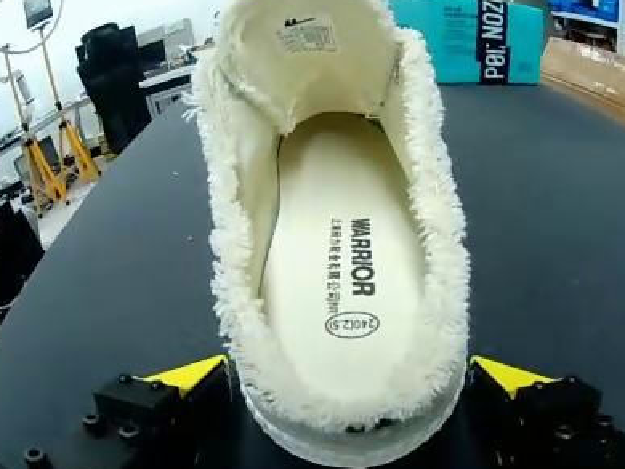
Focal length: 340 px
Q: please estimate depth for pixel (135, 88)
Use millimetres. No need to be exact. Return JSON.
A: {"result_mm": 1634}
Q: Compute the depth of pixel (297, 335) in camera coordinates. Use millimetres. No need to be exact. Return JSON.
A: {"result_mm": 91}
Q: Okay, how far behind pixel (279, 53) does pixel (526, 151) sit? Use millimetres. No need to be exact. Return JSON.
A: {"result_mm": 124}
Q: Would you say pixel (173, 156) sits under 500 millimeters away from the camera? Return JSON.
A: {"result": true}
Q: Give me the range from the camera to pixel (316, 319). Use millimetres. No need to be exact. Return JSON.
A: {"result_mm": 95}
Q: Where along the depth axis is pixel (412, 98), counting from the camera? Use millimetres. No need to be exact. Return JSON.
A: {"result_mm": 96}
